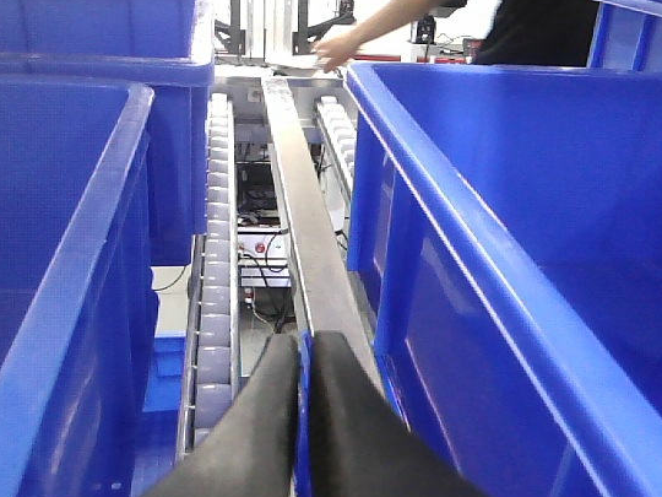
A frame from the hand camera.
**How much distance separates the camera from the spot at pixel (620, 261)?
A. 54.8 cm
B. 27.2 cm
C. 77.6 cm
D. 38.6 cm**
A.

**How much distance lies between the spot at pixel (563, 363) and the spot at pixel (86, 115), point to point?
A. 32.5 cm
B. 109.1 cm
C. 59.6 cm
D. 17.7 cm**
A.

**Estimate the camera's range to the spot at pixel (227, 206).
A. 121.9 cm
B. 61.8 cm
C. 31.3 cm**
B.

**Distance, the spot at pixel (448, 420) to the spot at pixel (266, 408)?
A. 22.9 cm
B. 14.6 cm**
A.

**Out of the spot at pixel (266, 408) and the spot at pixel (27, 361), which one is the farther away?
A. the spot at pixel (27, 361)
B. the spot at pixel (266, 408)**
A.

